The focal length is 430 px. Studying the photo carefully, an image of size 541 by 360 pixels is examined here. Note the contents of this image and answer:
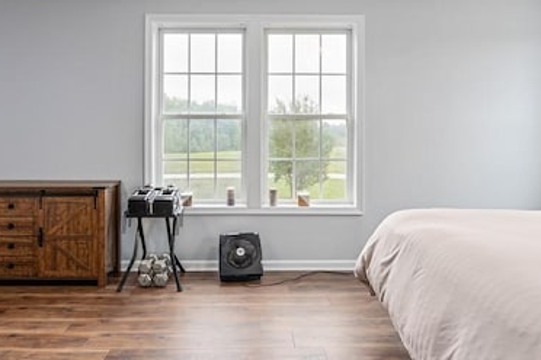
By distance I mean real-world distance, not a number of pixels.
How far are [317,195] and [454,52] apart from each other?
5.79 feet

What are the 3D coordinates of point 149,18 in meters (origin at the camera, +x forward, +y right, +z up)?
(3.66, -1.08, 1.44)

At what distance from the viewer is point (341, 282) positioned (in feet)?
11.9

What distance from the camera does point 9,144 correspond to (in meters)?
3.75

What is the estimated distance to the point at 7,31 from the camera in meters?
3.64

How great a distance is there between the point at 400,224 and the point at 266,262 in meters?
1.83

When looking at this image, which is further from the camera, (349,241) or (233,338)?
(349,241)

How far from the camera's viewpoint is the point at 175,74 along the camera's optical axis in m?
3.88

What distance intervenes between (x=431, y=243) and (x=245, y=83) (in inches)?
95.1

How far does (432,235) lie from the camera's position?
6.47 feet

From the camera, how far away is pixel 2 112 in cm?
372

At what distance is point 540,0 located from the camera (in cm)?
375

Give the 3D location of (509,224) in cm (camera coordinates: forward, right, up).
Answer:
(210, 113, -20)

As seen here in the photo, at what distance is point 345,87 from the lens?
3.94m

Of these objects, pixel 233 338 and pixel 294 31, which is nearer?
pixel 233 338

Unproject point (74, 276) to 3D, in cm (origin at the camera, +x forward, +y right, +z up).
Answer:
(348, -155, -75)

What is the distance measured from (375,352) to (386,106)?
2.13 m

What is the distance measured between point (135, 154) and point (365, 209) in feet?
6.88

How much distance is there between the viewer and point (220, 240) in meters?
3.75

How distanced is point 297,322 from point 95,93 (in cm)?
255

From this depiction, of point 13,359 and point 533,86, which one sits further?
point 533,86
